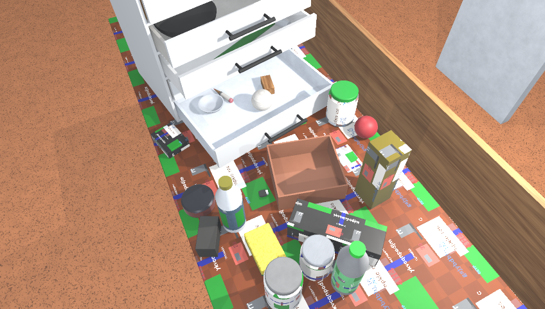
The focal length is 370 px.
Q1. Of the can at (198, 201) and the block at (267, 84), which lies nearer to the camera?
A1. the can

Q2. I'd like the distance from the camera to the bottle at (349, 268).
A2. ~0.729 m

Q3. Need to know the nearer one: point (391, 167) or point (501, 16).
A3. point (391, 167)

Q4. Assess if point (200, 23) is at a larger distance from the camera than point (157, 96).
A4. no

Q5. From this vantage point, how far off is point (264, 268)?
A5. ~0.846 m

